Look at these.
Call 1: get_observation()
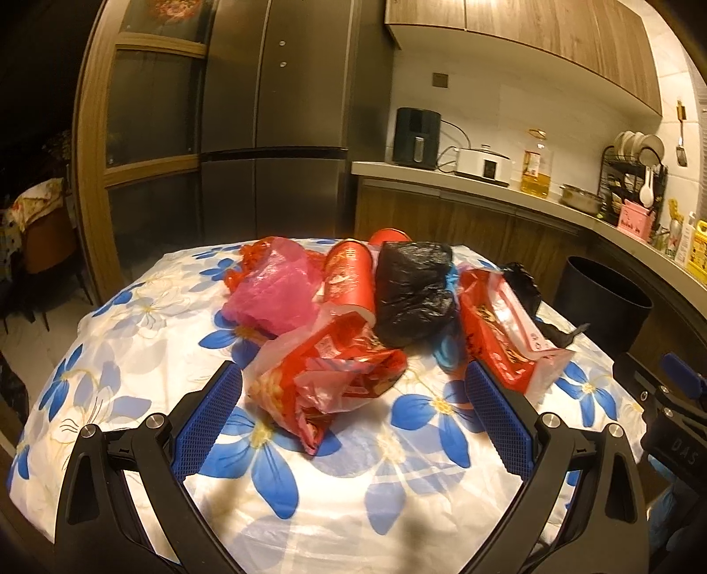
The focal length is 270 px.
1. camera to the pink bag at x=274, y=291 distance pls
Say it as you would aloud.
Nineteen centimetres
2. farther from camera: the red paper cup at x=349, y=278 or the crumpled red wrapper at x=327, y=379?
The red paper cup
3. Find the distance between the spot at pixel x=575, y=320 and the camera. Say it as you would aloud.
Thirty-six centimetres
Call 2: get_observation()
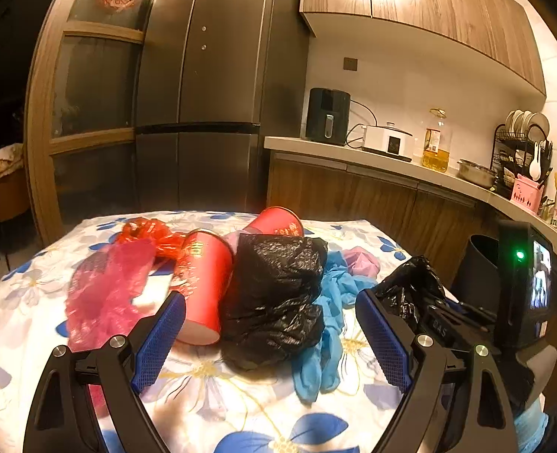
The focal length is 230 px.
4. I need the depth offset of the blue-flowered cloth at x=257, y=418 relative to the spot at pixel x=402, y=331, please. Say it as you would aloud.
Five centimetres
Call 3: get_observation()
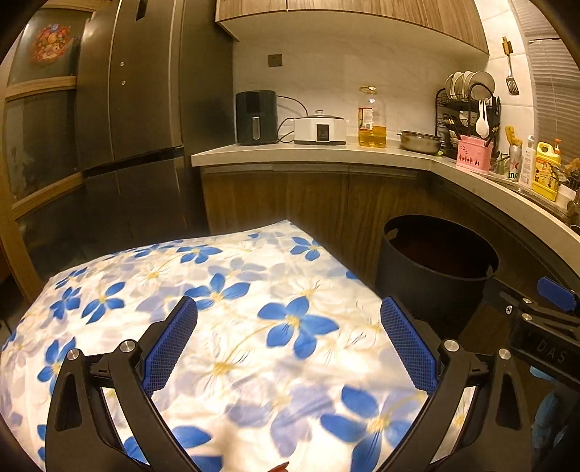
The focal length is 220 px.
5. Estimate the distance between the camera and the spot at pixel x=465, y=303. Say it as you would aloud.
Twenty-three centimetres
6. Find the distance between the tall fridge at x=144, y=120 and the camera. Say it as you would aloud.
Sixty-five centimetres
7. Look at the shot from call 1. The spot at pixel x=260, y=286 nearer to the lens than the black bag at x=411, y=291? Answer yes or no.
Yes
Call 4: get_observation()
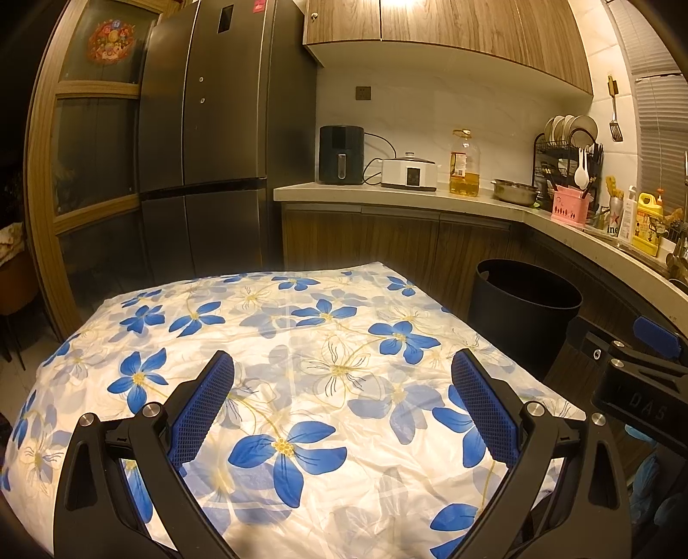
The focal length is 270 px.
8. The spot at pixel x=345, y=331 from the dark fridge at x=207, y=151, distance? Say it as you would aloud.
Eighty-nine centimetres
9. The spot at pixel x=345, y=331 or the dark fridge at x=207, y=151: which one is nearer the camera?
The spot at pixel x=345, y=331
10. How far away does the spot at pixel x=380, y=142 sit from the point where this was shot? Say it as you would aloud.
One hundred thirty-one centimetres
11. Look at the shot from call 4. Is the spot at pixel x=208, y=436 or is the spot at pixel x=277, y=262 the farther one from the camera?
The spot at pixel x=277, y=262
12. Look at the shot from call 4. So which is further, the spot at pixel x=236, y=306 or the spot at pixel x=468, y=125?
The spot at pixel x=468, y=125
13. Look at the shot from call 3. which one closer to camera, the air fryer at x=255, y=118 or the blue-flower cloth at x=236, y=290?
The blue-flower cloth
